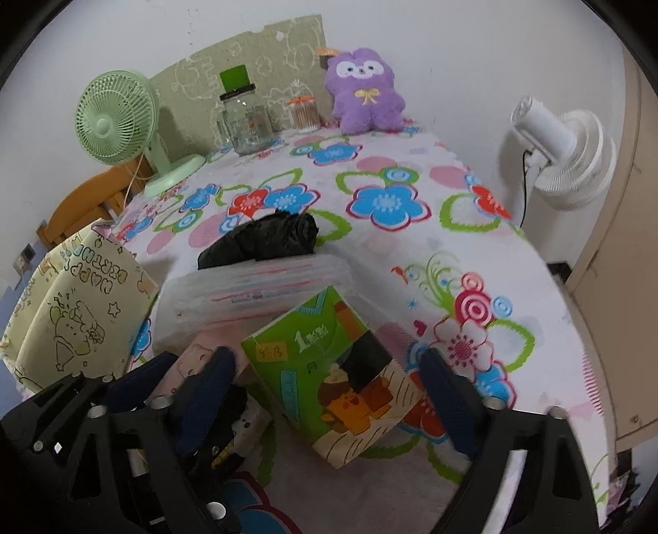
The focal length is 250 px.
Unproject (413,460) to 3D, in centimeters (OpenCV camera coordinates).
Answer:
(4.3, 8.9, 9.8)

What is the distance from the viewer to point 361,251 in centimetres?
20.0

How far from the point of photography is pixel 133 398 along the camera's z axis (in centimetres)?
9.5

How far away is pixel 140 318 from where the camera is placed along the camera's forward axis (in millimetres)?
190

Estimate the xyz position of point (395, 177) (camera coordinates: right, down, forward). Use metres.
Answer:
(0.080, -0.122, 0.272)

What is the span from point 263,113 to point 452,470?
0.557 meters

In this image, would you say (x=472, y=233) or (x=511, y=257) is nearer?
(x=511, y=257)

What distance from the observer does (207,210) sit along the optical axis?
314 millimetres

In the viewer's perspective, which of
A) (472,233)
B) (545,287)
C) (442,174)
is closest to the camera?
(545,287)

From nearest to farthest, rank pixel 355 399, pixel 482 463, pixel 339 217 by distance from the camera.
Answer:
pixel 482 463 < pixel 355 399 < pixel 339 217

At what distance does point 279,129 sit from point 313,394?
612mm

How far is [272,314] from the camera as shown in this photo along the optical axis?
0.459 ft

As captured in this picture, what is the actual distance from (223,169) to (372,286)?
397 mm

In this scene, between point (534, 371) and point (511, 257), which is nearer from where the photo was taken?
point (534, 371)

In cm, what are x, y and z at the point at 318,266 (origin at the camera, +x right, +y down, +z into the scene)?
(-0.5, -0.9, 15.5)

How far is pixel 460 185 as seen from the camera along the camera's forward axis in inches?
9.61

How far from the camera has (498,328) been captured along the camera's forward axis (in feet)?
0.436

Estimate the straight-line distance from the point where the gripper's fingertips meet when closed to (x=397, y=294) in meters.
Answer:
0.065

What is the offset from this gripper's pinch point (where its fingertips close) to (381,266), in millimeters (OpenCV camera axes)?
(39, -48, 56)

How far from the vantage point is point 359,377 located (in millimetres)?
102

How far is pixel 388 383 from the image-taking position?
10.3 centimetres

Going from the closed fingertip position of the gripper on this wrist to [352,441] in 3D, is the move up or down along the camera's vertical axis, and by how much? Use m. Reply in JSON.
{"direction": "down", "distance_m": 0.030}

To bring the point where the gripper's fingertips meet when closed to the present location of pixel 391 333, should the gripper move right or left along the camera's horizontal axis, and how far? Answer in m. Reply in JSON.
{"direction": "right", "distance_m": 0.038}

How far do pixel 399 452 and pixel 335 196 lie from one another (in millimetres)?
240

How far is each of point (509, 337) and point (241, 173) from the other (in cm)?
41.9

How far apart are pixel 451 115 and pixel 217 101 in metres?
0.580

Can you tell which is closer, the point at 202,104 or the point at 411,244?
the point at 411,244
